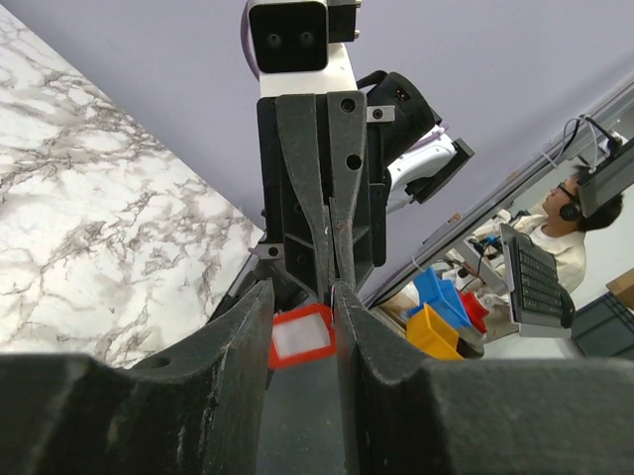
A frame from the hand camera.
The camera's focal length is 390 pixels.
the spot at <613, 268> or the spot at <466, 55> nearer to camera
The spot at <466, 55>.
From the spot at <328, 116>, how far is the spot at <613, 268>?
305.3 centimeters.
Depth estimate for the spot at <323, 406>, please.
63.5 centimeters.
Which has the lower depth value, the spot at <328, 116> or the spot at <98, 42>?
The spot at <328, 116>.
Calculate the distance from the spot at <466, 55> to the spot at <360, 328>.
75.5 centimeters.
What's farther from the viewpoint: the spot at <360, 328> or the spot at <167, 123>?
The spot at <167, 123>.
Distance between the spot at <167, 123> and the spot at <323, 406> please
65.7 centimeters.
